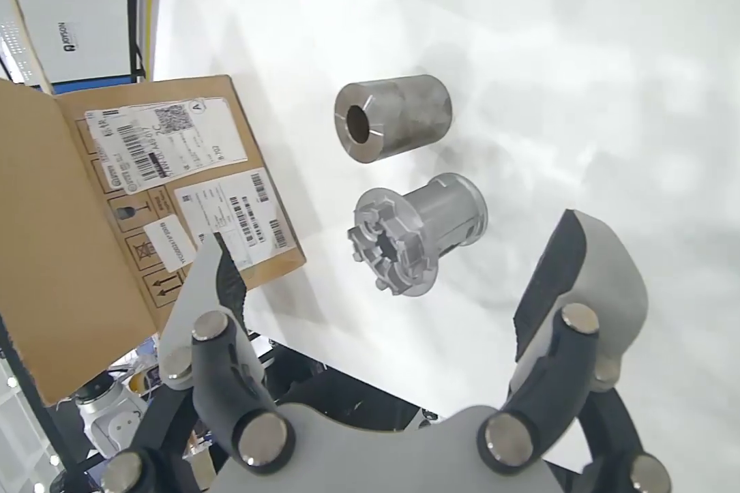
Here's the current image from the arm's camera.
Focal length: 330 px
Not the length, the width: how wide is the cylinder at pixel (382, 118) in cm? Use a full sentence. The estimated width of the cylinder at pixel (382, 118) is 3.4 cm.
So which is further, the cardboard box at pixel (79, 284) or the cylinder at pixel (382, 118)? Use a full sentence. As for the cardboard box at pixel (79, 284) and the cylinder at pixel (382, 118), the farther away is the cardboard box.
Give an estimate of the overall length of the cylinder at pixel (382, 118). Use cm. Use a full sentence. Taking its longest dimension, the cylinder at pixel (382, 118) measures about 6.0 cm.
